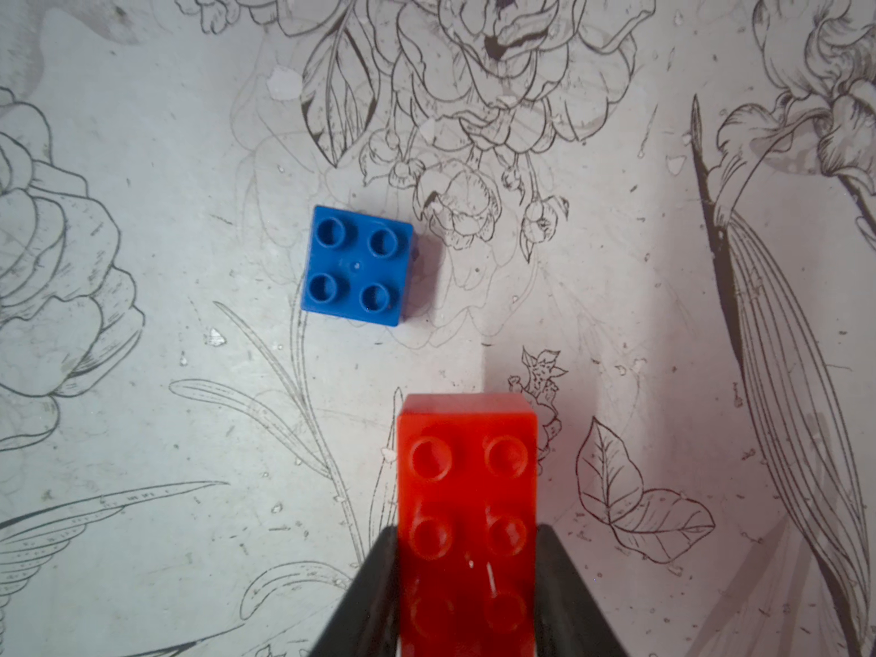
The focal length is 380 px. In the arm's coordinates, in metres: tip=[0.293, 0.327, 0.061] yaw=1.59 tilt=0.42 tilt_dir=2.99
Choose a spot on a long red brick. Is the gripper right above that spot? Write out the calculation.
Long red brick: at (467, 505)
Spot straight below the gripper: (469, 548)
Gap right in the picture ~ -0.003 m
Gap up in the picture ~ 0.016 m
Picture right, in the arm's axes = (cos(yaw), sin(yaw)) = (cos(1.59), sin(1.59)) = (-0.019, 1.000)
Picture up, in the arm's axes = (-sin(yaw), cos(yaw)) = (-1.000, -0.019)
Move = gap right * picture right + gap up * picture up = -0.003 * (-0.019, 1.000) + 0.016 * (-1.000, -0.019) = (-0.016, -0.003) m
New position = tip + move = (0.293, 0.327) + (-0.016, -0.003) = (0.277, 0.324) m
Length of the move = sqrt((-0.016)**2 + (-0.003)**2) = 0.016 m
Lined up (within 0.02 m)? 0.016 < 0.02, so yes
